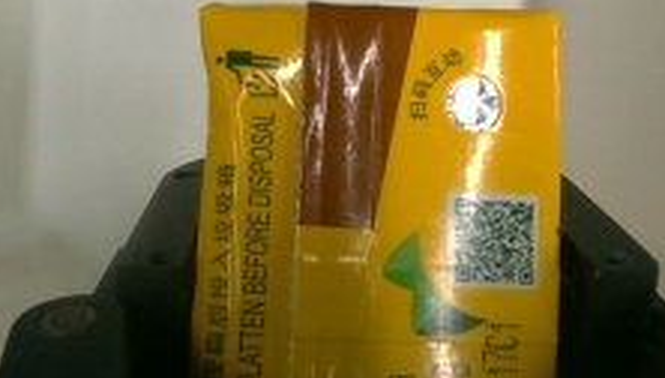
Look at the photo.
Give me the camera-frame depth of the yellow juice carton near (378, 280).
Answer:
I'd estimate 6.9 centimetres.
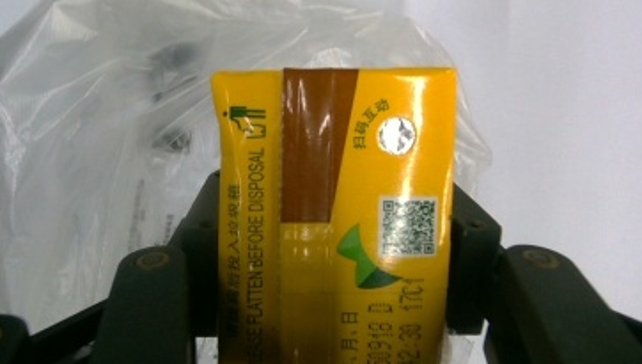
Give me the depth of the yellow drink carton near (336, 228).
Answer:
I'd estimate 6.7 centimetres.
